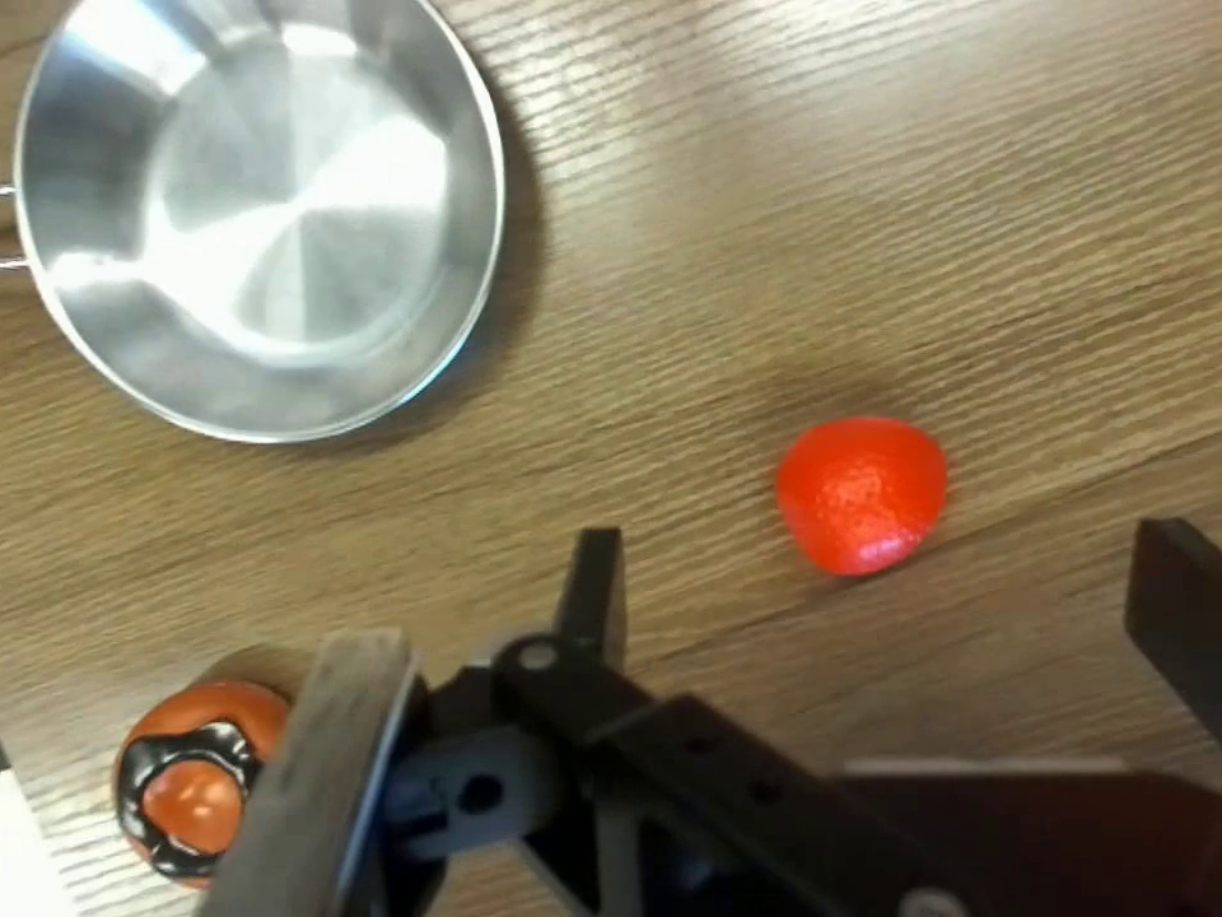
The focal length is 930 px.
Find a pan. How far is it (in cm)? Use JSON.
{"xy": [294, 231], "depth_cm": 28.4}
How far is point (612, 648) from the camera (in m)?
0.132
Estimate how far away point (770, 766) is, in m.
0.089
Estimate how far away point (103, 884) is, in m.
0.314
